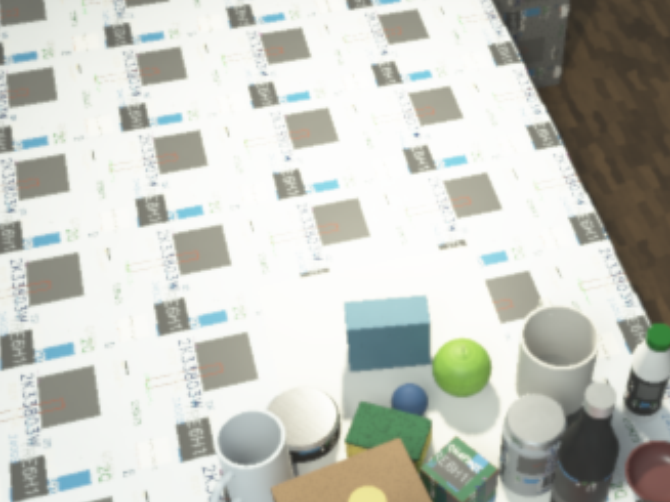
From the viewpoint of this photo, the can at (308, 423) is 126 centimeters away.
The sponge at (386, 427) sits 125 centimeters from the camera.
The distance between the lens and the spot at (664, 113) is 272 centimeters.
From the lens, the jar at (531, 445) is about 113 centimeters away.
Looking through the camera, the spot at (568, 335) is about 129 centimeters away.
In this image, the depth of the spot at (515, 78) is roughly 166 centimeters.
